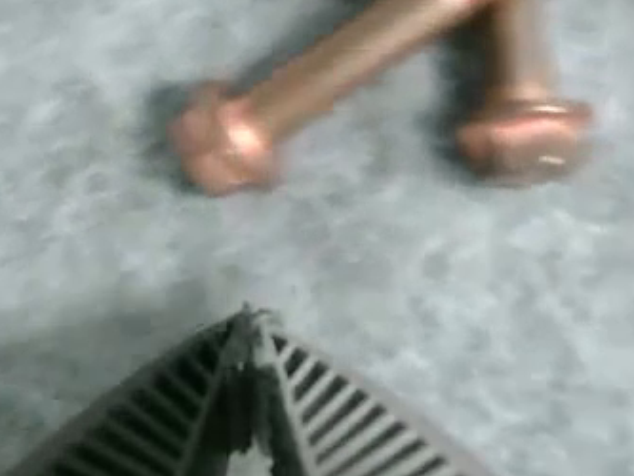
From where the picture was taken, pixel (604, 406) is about 13.1 cm away.
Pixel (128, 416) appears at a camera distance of 10.5 cm.
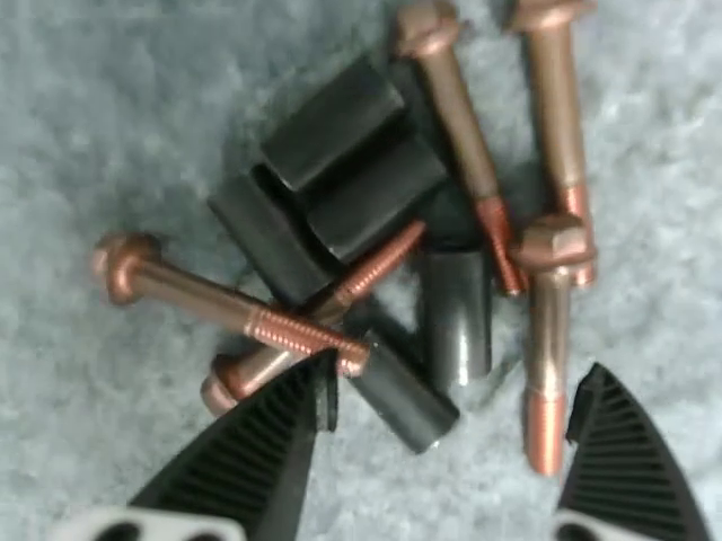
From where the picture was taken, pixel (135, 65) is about 13.0 cm away.
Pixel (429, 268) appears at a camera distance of 12.8 cm.
